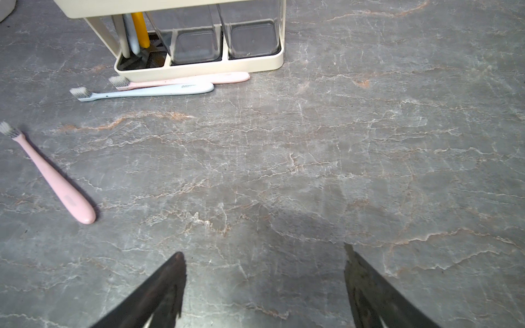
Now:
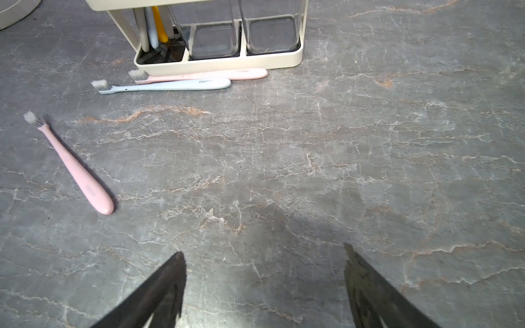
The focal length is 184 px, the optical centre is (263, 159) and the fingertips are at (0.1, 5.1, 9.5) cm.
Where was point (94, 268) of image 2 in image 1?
[76, 280]
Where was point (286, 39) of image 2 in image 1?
[267, 43]
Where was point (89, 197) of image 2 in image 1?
[69, 207]
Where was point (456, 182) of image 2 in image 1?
[430, 174]
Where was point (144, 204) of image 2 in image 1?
[128, 211]
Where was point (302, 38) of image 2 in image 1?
[282, 42]
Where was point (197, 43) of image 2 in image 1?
[179, 48]
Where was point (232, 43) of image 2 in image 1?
[214, 47]
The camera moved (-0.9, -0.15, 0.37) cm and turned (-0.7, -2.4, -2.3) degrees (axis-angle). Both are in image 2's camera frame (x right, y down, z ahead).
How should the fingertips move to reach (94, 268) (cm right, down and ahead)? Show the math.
In image 1: (76, 280)
Lens distortion: small
With the camera's turn undone = (76, 280) rotated by (0.7, 2.4, 2.3) degrees = (88, 265)
Disparity in x = 88 - 94 = -6 px, too small to triangulate
Depth by eye ~ 16.7 cm
Right of the camera ~ -15.4 cm
Down from the camera ~ 9.3 cm
From the fingertips = (right, down, depth) - fingertips = (-15.4, 9.3, 16.7) - (0.1, 5.1, 9.5) = (-15.5, 4.2, 7.2) cm
Between the fingers? no
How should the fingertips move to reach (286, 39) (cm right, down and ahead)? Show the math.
In image 1: (267, 43)
Lens distortion: small
With the camera's turn undone = (267, 43) rotated by (0.7, 2.4, 2.3) degrees = (280, 40)
Disparity in x = 280 - 286 = -6 px, too small to triangulate
Depth by eye ~ 24.1 cm
Right of the camera ~ 3.0 cm
Down from the camera ~ -14.7 cm
From the fingertips = (right, down, depth) - fingertips = (3.0, -14.7, 24.1) - (0.1, 5.1, 9.5) = (2.9, -19.8, 14.6) cm
Between the fingers? no
